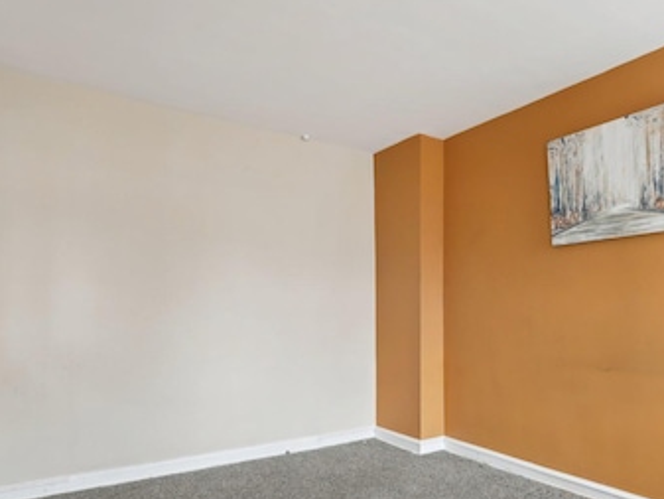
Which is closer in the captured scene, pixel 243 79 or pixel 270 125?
pixel 243 79

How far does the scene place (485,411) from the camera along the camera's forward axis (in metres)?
3.59

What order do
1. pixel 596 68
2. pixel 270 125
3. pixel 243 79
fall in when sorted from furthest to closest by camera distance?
1. pixel 270 125
2. pixel 243 79
3. pixel 596 68

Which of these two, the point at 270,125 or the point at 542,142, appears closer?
the point at 542,142

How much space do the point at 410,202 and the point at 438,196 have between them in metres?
0.23

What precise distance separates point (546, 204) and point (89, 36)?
274cm

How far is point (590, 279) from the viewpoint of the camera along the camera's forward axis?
2.92 metres

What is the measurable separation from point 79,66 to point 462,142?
2.53 metres

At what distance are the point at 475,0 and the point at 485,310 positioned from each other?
2077 millimetres

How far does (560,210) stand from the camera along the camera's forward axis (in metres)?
3.08

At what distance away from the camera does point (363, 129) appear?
165 inches

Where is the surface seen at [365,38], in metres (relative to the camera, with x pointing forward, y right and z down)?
(2.89, 0.21, -1.09)

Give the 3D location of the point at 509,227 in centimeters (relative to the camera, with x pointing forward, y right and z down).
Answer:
(355, 128, -15)

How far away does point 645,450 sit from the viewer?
2482 mm

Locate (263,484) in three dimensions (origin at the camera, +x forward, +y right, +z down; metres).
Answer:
(3.35, -0.43, 1.54)

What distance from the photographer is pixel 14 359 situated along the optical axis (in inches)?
135

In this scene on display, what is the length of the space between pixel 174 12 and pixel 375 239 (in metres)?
2.36

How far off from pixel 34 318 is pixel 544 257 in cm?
320

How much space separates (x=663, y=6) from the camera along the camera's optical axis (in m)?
2.33

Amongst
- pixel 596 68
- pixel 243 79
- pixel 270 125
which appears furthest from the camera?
pixel 270 125

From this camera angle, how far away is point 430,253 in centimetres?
409

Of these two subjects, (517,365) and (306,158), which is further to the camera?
(306,158)

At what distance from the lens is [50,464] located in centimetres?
342
